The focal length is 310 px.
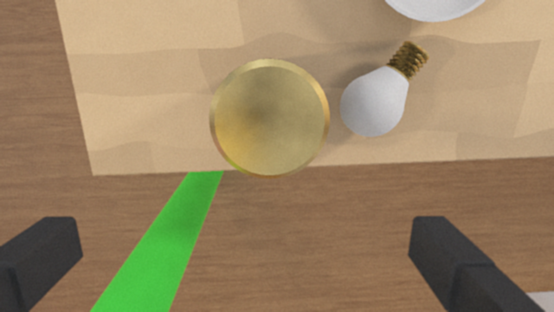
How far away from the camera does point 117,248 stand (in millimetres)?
1115

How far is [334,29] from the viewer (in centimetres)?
27.3

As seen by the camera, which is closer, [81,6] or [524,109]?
[81,6]

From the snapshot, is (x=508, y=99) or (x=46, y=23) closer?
(x=508, y=99)

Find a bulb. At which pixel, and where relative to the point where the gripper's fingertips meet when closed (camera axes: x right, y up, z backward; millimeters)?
(382, 93), offset (93, 76, -139)

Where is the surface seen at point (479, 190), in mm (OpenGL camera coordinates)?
(730, -123, -1101)

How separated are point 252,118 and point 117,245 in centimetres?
114.3

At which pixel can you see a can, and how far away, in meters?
[269, 119], 0.183 meters

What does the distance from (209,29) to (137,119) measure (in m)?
0.11

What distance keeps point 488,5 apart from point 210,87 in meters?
0.26

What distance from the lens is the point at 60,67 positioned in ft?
3.06

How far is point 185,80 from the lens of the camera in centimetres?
28.0

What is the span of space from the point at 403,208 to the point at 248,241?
577 mm

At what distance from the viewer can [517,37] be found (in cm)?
28.0

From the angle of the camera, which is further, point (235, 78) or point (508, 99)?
point (508, 99)

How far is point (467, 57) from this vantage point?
0.28 m

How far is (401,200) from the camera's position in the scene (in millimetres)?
1102

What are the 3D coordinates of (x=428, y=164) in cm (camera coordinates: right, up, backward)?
(52.9, -2.9, -106.6)

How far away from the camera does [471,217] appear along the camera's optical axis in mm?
1132
